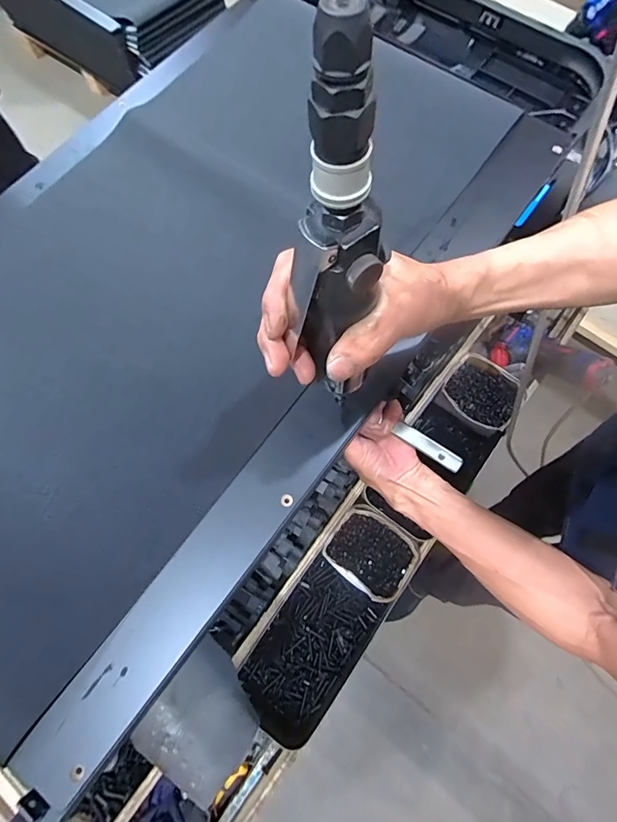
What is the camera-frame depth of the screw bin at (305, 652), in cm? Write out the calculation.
Opposite edges: (356, 588), (262, 730)
Real span parallel to the image plane ≈ 23.9 cm
Span in pixels = √((356 − 262)² + (730 − 588)²) = 170 px
Focal length ≈ 430 px
Distance from the camera = focal length × real span / span in pixels = 430 × 23.9 / 170 = 60.5 cm
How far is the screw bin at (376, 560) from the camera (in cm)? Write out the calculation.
Opposite edges: (336, 529), (407, 583)
Real span parallel to the image plane ≈ 13.1 cm
Span in pixels = √((407 − 336)² + (583 − 529)²) = 89 px
Distance from the camera = focal length × real span / span in pixels = 430 × 13.1 / 89 = 63.3 cm
